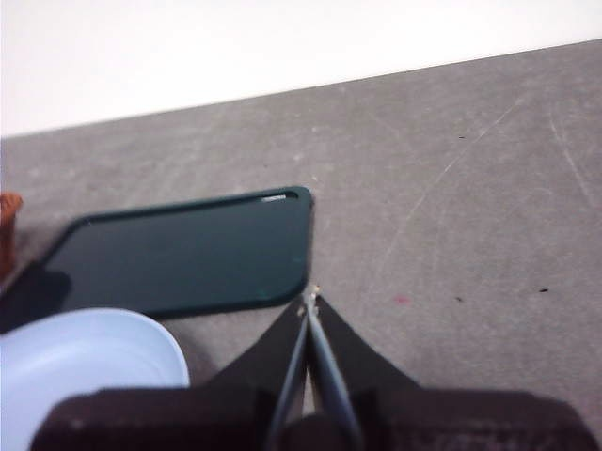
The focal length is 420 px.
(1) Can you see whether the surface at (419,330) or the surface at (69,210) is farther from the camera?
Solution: surface at (69,210)
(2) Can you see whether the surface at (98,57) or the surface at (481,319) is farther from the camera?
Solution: surface at (98,57)
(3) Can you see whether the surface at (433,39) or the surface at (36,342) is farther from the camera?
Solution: surface at (433,39)
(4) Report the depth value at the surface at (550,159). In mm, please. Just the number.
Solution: 409
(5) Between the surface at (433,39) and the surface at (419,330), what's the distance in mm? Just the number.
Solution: 585
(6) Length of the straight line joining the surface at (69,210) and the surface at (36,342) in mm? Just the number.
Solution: 233
